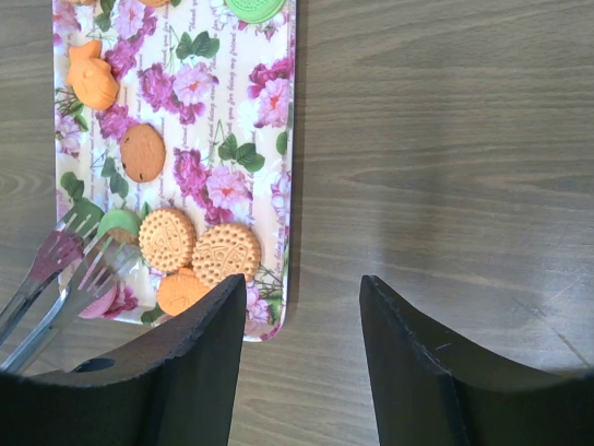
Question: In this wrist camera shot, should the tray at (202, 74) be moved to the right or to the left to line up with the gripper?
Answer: right

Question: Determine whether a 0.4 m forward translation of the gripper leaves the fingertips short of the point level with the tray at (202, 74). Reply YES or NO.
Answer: NO

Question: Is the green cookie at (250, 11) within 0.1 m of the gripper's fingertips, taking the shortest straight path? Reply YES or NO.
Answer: NO

